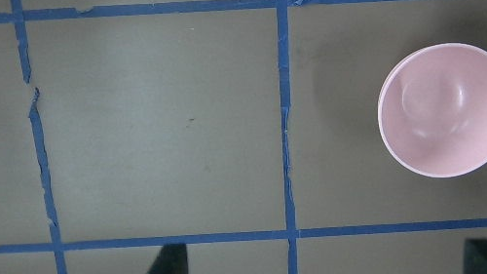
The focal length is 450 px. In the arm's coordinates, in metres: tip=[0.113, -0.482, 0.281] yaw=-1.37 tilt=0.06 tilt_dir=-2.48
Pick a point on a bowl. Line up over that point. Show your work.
Bowl: pixel (448, 98)
Going straight down, the gripper lands at: (296, 103)
Gap right in the picture ≈ 0.146 m
Gap up in the picture ≈ 0.001 m
Picture right, in the arm's axes = (cos(yaw), sin(yaw)) = (cos(-1.37), sin(-1.37)) = (0.199, -0.980)
Picture up, in the arm's axes = (-sin(yaw), cos(yaw)) = (0.980, 0.199)
Move = gap right × picture right + gap up × picture up = 0.146 × (0.199, -0.980) + 0.001 × (0.980, 0.199) = (0.030, -0.143) m
Target = tip + move = (0.113, -0.482) + (0.030, -0.143) = (0.143, -0.625) m
Distance to move = √(0.030² + (-0.143)²) = 0.146 m
Lined up before moving (within 0.02 m)? 0.146 ≥ 0.02, so no
